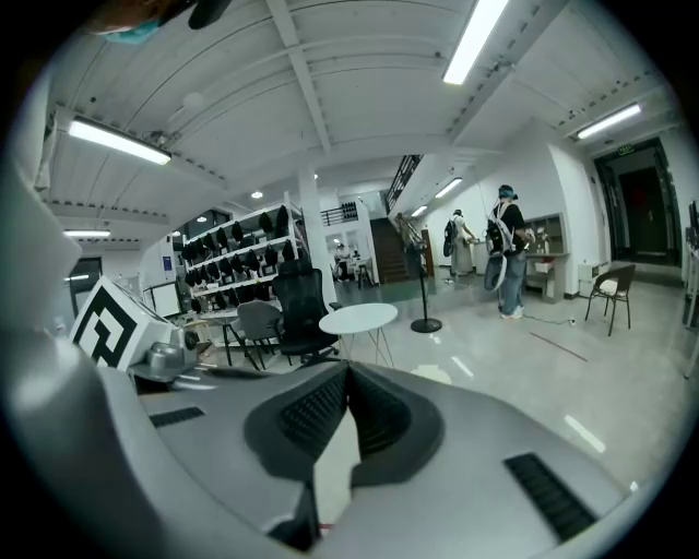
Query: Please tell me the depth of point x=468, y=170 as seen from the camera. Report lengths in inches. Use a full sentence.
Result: Point x=468, y=170 sits 122.8 inches from the camera.
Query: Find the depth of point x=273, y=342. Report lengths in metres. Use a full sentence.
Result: The distance from the camera to point x=273, y=342 is 2.059 metres.
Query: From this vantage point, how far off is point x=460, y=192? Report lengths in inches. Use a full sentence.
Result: The z-distance from the camera to point x=460, y=192 is 145.9 inches.
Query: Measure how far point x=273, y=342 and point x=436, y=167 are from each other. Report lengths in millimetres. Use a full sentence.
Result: The 3D distance between point x=273, y=342 and point x=436, y=167 comes to 4603 millimetres.
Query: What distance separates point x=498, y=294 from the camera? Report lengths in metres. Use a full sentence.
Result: The z-distance from the camera to point x=498, y=294 is 2.278 metres.
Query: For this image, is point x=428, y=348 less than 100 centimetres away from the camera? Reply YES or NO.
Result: NO
